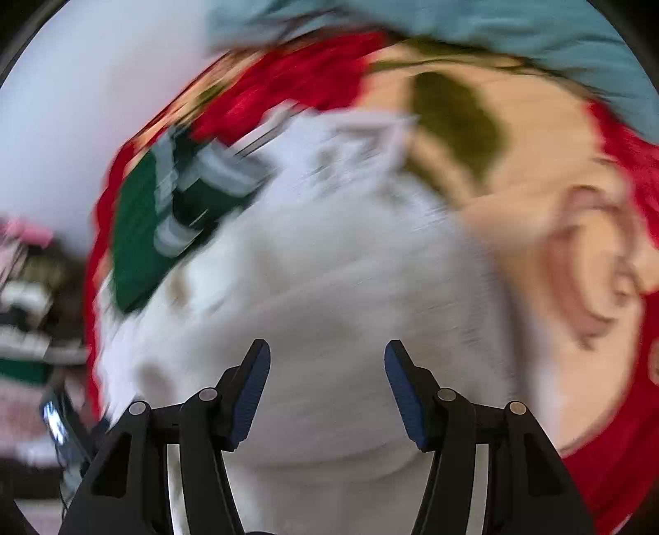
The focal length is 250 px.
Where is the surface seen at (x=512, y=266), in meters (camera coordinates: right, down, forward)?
(0.114, -0.007, 0.125)

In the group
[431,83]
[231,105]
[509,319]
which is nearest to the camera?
[509,319]

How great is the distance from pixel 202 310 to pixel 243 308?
55 mm

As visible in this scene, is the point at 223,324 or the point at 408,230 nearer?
the point at 408,230

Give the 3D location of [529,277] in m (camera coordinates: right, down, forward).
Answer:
(0.125, 0.000, 0.119)

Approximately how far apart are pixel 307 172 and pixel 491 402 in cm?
20.9

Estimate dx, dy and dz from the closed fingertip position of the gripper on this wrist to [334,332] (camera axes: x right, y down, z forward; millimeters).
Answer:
(4, -1, 35)

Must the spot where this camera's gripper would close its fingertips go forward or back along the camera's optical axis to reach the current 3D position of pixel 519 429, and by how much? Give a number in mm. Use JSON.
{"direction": "back", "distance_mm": 80}

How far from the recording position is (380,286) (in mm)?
152

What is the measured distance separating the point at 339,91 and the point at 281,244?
171 mm

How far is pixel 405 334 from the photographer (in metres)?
0.144

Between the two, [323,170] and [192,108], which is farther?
[192,108]

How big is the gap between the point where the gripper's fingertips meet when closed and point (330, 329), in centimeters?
3.6

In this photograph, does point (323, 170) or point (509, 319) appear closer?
point (509, 319)

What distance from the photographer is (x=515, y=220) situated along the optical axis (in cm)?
12.7

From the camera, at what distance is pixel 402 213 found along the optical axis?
159 millimetres

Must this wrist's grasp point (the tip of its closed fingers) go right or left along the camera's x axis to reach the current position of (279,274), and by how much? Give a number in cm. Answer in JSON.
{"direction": "left", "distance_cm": 3.6}

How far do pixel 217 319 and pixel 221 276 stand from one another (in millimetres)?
39

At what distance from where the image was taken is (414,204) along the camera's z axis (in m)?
0.158

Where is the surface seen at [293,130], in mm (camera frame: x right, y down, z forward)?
(-31, -138, 209)

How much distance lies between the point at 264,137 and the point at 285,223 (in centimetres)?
10.4

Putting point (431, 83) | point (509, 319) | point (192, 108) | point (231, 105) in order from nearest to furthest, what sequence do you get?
point (509, 319)
point (431, 83)
point (231, 105)
point (192, 108)

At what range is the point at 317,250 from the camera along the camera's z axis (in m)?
0.177

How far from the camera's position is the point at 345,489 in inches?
5.39

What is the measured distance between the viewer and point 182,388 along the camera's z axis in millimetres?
222

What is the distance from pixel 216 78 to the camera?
371mm

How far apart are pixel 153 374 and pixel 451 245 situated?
0.345 metres
